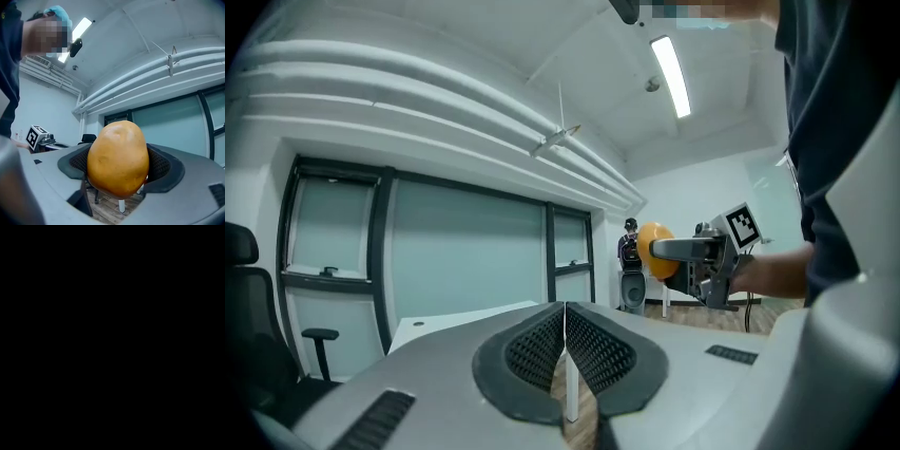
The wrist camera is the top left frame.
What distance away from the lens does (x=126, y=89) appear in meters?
1.301

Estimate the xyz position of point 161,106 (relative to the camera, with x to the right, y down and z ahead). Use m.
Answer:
(1.149, -0.139, 1.315)

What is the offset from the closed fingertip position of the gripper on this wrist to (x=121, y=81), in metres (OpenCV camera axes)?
(0.140, -0.603, 0.996)

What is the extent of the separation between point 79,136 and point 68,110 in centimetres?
108.8

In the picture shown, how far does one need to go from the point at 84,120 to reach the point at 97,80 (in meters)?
1.728

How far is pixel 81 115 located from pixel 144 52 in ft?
10.326

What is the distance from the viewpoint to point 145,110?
1572mm

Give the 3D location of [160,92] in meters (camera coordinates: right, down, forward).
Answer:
(0.946, -0.409, 1.082)

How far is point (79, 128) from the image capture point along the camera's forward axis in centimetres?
264.2

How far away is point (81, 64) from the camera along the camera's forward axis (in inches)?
79.90

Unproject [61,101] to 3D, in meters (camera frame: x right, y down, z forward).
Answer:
(-2.014, -0.409, 2.282)

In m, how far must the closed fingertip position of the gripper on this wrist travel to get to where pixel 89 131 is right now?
2.504

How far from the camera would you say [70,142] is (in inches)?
87.04

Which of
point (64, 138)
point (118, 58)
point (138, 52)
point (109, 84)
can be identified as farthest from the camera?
point (64, 138)

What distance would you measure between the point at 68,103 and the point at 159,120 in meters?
3.178

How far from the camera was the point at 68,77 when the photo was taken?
2301mm

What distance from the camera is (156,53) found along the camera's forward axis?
1.158 m

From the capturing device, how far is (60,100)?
88.88 inches

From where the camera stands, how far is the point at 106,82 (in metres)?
2.209

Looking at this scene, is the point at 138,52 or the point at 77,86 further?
the point at 77,86

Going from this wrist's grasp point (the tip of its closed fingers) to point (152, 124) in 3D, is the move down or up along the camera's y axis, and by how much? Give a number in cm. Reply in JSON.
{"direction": "down", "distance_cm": 23.7}

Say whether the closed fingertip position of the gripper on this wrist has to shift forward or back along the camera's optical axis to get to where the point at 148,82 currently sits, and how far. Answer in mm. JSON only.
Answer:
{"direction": "forward", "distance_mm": 944}

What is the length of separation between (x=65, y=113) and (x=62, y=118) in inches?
8.53

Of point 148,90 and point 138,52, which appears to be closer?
point 148,90

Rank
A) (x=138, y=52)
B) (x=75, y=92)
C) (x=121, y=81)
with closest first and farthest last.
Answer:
(x=121, y=81) < (x=138, y=52) < (x=75, y=92)

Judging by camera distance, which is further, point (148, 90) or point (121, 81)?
point (148, 90)

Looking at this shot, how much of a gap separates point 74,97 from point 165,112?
333.4 cm
